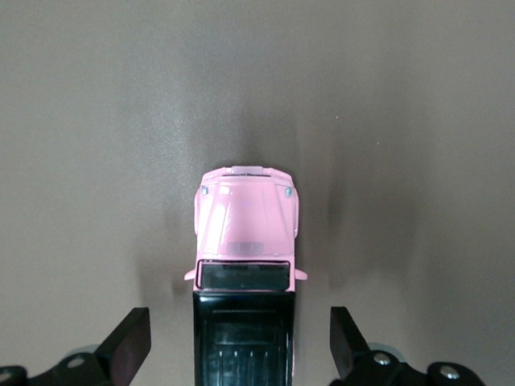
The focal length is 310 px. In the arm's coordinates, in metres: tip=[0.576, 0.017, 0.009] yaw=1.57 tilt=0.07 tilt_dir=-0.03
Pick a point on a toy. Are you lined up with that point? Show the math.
Toy: pixel (245, 265)
Going straight down, the gripper lands at: (240, 314)
Error right in the picture: about 0.005 m
Error up in the picture: about 0.034 m
Picture right, in the arm's axes = (cos(yaw), sin(yaw)) = (cos(1.57), sin(1.57)) = (0.001, 1.000)
Picture up, in the arm's axes = (-sin(yaw), cos(yaw)) = (-1.000, 0.001)
Move = error right * picture right + error up * picture up = 0.005 * (0.001, 1.000) + 0.034 * (-1.000, 0.001) = (-0.034, 0.005) m
Goal = tip + move = (0.576, 0.017) + (-0.034, 0.005) = (0.542, 0.022) m
Distance to move = sqrt((-0.034)^2 + 0.005^2) = 0.034 m
Lined up (within 0.02 m)? 0.034 >= 0.02, so no
